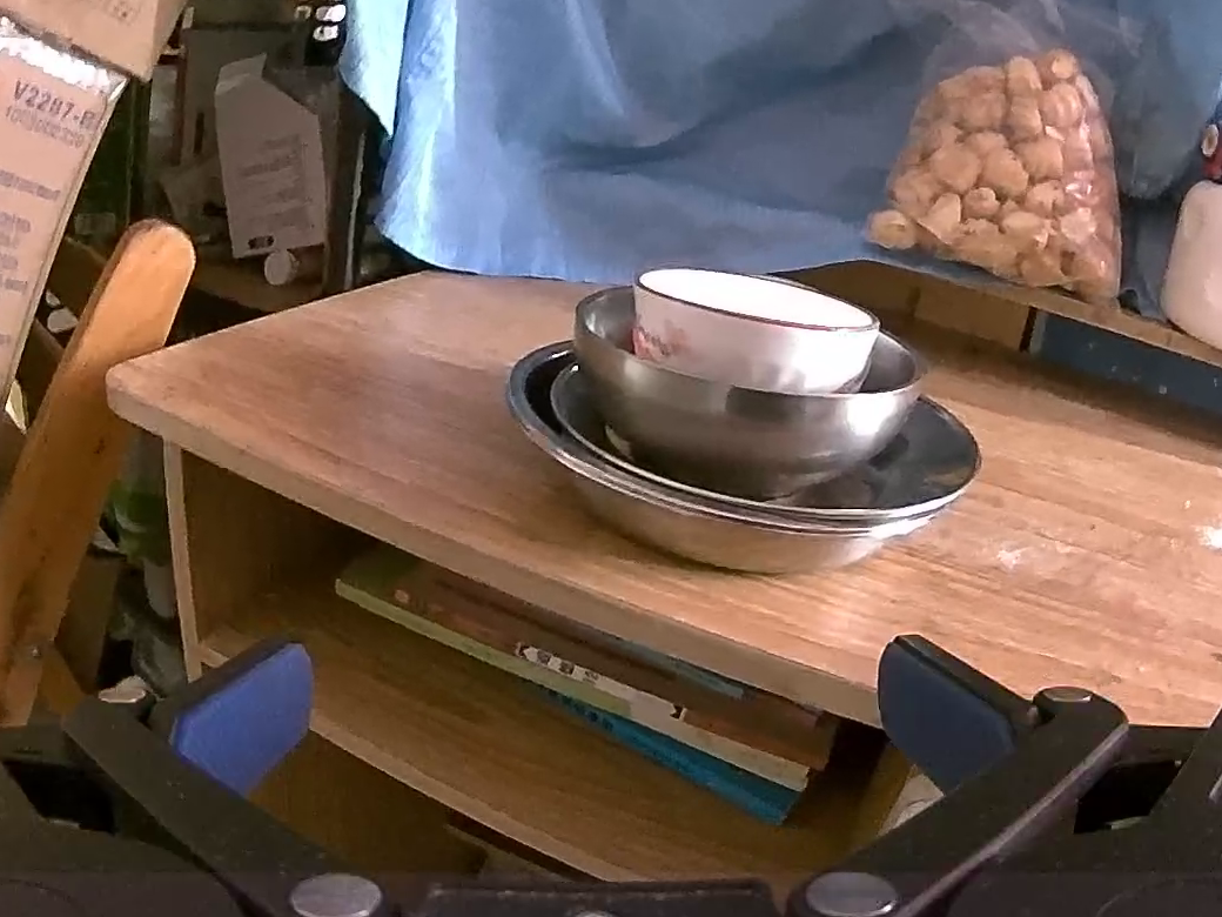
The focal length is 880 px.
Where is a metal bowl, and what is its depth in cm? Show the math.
Location: (738, 441)
Edges: (586, 374), (898, 430)
Size in the image = √((898 - 586)² + (430 - 374)²) = 317 px
Physical size ≈ 10.4 cm
Distance = focal length · physical size / size in the image = 880 · 10.4 / 317 = 28.9 cm
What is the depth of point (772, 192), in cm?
58.3
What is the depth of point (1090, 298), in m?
0.467
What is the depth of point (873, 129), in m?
0.568
